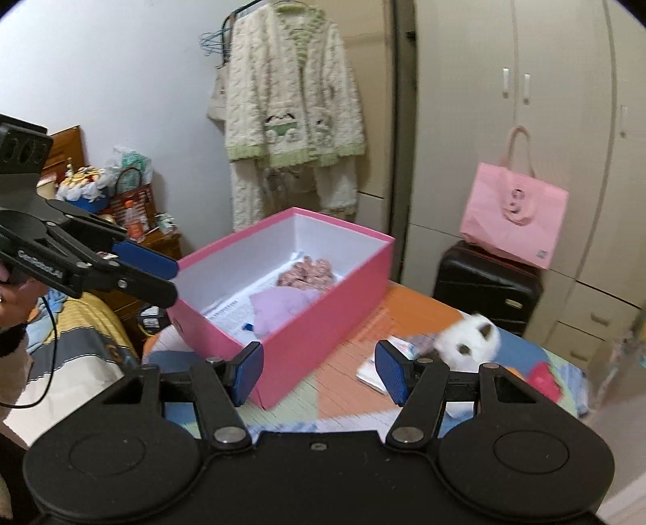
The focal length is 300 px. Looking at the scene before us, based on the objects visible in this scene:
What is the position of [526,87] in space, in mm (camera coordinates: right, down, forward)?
(640, -595, 611)

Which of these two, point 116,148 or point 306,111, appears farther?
point 116,148

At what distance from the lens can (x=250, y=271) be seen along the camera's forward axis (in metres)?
0.505

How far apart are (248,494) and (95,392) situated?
2.592 ft

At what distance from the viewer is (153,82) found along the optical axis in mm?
1022

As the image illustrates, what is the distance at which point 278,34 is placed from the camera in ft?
2.477

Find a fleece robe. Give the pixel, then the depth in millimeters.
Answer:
(295, 101), 901 millimeters

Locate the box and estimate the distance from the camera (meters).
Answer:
(323, 323), 0.345 meters

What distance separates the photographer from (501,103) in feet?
2.284

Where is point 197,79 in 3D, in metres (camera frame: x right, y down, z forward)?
(-0.599, -0.998, 1.159)

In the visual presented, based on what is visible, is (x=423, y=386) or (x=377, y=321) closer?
(x=423, y=386)

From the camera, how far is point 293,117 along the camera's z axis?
92.3 centimetres

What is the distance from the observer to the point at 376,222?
1359 millimetres

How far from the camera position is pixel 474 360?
312 mm

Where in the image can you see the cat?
(468, 339)

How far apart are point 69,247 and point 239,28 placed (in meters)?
1.019

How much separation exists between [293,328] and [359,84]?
3.860 ft

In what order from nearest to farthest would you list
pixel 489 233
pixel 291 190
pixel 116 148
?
pixel 489 233
pixel 116 148
pixel 291 190

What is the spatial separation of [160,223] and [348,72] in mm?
983

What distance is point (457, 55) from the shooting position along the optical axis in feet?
2.285
